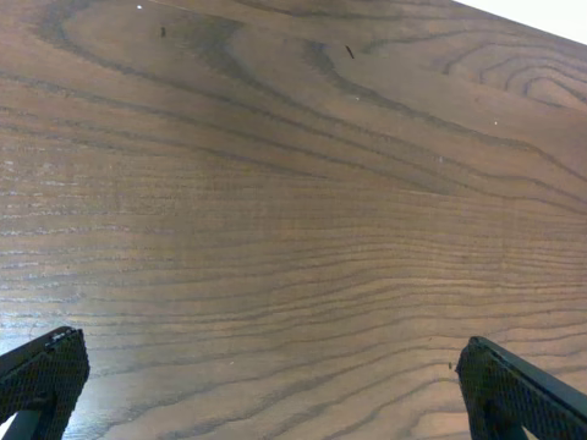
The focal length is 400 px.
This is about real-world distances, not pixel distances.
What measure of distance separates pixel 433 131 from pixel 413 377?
197 millimetres

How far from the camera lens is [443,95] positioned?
0.333 meters

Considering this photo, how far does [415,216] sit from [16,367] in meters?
0.290

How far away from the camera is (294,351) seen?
279 millimetres

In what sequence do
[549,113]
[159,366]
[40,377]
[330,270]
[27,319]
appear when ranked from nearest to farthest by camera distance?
[40,377]
[27,319]
[159,366]
[330,270]
[549,113]

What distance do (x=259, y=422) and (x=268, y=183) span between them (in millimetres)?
163

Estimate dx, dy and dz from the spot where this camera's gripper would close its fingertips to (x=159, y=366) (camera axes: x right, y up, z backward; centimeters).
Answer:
(-7.8, -5.8, -15.0)

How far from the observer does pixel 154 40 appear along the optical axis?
0.808 ft

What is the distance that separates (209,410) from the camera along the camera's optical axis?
0.841 ft

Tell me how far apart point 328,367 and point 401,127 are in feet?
0.626

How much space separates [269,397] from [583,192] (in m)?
0.352

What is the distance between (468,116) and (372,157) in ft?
0.338

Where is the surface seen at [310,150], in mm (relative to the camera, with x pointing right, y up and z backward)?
(11, 50, -286)

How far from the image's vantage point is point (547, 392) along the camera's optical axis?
7.0 centimetres

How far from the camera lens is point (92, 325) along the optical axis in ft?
0.756

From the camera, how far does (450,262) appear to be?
333 millimetres

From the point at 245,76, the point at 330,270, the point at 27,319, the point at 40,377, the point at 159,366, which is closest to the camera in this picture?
the point at 40,377

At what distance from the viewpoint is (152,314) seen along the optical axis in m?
0.244

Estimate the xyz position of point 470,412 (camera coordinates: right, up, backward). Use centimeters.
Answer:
(4.1, -4.5, -9.4)

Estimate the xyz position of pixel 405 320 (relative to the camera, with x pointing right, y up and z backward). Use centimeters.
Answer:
(8.7, -7.9, -31.5)

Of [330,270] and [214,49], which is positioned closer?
[214,49]

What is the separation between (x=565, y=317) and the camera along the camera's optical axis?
381mm

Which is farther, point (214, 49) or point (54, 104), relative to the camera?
point (214, 49)

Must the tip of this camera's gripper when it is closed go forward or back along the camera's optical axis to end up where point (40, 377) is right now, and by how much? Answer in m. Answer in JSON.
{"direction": "back", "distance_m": 0.017}

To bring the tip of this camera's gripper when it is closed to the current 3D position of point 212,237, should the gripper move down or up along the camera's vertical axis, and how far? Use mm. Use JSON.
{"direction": "up", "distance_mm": 23}

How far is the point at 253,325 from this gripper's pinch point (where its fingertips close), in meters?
0.179

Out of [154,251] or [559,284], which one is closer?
[154,251]
